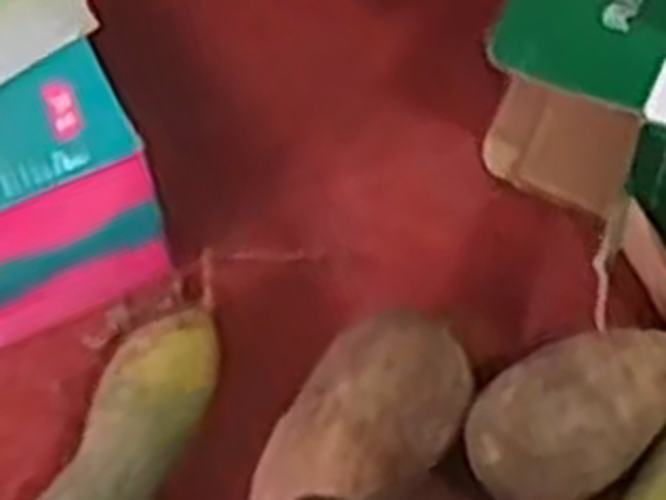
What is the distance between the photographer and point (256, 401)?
0.802 m

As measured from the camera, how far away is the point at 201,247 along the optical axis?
877 millimetres

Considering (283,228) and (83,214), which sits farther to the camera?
(283,228)

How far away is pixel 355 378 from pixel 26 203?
187mm

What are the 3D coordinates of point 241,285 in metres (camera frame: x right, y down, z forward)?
(-0.050, 0.020, 0.847)

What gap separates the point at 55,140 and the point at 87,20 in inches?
2.61

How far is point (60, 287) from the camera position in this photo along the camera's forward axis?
34.53 inches

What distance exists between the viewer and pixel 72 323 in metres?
0.870

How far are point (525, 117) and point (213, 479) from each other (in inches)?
11.33

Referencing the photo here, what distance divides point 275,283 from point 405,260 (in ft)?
0.251

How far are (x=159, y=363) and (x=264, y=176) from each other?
148 mm

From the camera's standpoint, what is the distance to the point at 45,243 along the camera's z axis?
0.781m

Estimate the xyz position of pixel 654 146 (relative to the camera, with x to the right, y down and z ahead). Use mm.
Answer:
(165, -53, 777)

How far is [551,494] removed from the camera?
76.9cm

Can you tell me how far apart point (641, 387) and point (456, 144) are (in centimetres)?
19.9

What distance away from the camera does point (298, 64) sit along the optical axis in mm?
928

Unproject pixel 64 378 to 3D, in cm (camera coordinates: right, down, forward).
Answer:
(-14.9, 7.1, 86.1)

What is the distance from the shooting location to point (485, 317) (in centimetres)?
85.9

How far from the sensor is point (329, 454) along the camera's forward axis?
75.4cm

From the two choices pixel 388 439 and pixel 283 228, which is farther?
pixel 283 228
